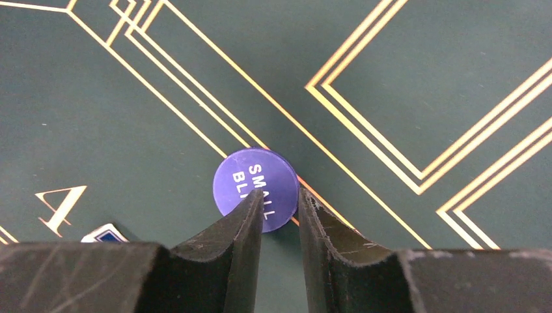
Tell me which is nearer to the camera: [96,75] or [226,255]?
[226,255]

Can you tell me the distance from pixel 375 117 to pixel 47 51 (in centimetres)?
18.3

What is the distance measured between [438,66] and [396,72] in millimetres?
19

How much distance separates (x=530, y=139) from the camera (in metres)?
0.129

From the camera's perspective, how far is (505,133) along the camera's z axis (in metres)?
0.131

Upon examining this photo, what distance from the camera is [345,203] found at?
150 millimetres

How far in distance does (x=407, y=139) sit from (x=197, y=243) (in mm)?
109

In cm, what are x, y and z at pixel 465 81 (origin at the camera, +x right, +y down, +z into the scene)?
(8.4, -3.6, 12.8)

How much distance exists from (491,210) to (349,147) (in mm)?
77

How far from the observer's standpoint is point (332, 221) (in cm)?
9.9

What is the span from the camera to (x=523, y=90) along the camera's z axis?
0.412 feet

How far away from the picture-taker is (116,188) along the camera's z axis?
0.170 m

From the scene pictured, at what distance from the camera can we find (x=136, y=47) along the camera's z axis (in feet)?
0.488

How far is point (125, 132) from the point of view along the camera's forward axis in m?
0.161

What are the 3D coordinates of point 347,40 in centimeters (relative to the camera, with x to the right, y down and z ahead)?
(3.1, -5.6, 13.2)

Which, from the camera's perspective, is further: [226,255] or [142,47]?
[142,47]

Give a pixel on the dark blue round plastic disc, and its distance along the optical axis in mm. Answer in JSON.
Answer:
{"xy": [250, 179], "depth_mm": 152}

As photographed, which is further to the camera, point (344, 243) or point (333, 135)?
point (333, 135)
